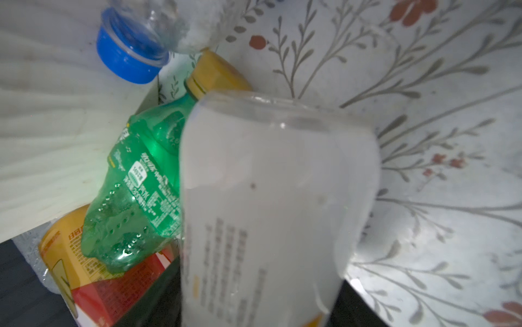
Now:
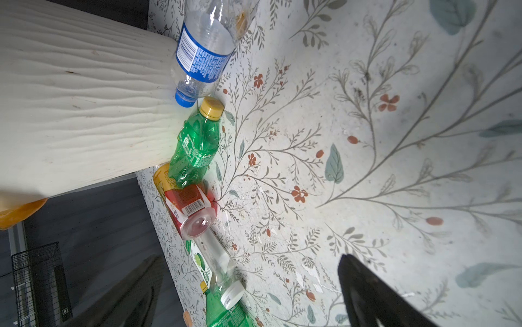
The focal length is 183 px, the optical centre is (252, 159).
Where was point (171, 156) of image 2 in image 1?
[87, 202]
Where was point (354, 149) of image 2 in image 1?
out of view
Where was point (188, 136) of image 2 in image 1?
[144, 161]
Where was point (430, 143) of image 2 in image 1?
out of view
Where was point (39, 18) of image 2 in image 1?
out of view
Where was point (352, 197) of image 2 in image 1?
out of view
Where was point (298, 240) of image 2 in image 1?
out of view
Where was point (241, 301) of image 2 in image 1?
out of view
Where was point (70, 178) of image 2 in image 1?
out of view
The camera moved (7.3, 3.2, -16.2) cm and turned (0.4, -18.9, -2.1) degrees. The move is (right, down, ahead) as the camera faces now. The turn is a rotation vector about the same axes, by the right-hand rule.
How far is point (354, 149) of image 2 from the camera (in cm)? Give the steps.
In image 1: out of view, so can't triangulate
Depth ≈ 14.8 cm
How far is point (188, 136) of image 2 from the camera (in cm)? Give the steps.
In image 1: (144, 161)
Lens distortion: small
Without the rotation = (144, 161) rotated by (-0.4, 18.9, 2.1) degrees = (214, 160)
Shift in x = 214 - 188 = 26 px
Pixels from centre = 214 - 252 = -38 px
Depth = (focal length * move right - pixels from centre * move ahead) / shift = (183 * 7.3 - (-38) * (-16.2)) / 26 = (1335.9 - 615.6) / 26 = 720.3 / 26 = 27.7 cm
